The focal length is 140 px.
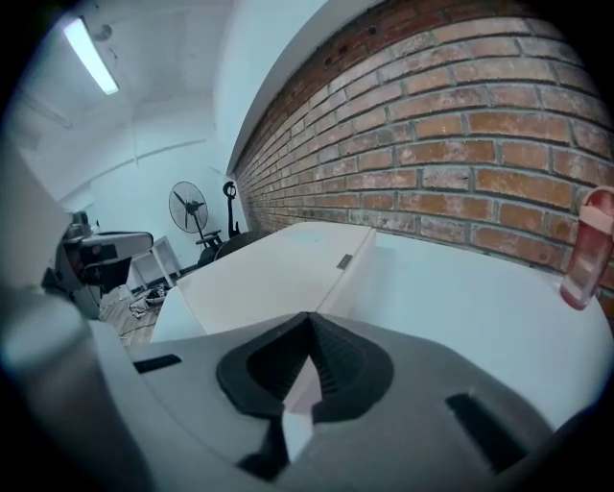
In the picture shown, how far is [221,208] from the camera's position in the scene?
86.78 inches

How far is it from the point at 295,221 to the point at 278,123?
1.928ft

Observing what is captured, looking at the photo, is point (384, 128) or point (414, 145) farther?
point (384, 128)

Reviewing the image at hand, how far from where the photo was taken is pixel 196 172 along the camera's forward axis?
6.121ft

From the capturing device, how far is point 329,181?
537mm

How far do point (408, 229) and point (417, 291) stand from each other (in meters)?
0.210

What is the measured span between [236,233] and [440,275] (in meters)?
1.742

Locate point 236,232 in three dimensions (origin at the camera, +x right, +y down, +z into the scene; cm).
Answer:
(-85.1, -9.9, 156.0)

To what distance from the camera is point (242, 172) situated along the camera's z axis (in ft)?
5.428

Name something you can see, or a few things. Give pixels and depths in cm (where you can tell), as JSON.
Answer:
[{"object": "fan", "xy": [189, 207], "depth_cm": 169.3}, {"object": "folder", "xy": [273, 275]}, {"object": "pink bottle", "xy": [587, 249]}, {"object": "brick wall", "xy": [451, 145]}]

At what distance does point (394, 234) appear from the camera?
389 mm

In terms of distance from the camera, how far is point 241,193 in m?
2.059

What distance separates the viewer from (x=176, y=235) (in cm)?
184.5

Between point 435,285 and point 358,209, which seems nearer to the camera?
point 435,285

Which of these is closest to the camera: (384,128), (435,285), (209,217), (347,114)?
(435,285)

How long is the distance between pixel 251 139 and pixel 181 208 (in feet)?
5.103

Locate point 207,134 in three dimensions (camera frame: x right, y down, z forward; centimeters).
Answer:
(-174.0, -181.5, 180.6)

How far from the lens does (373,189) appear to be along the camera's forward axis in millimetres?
398
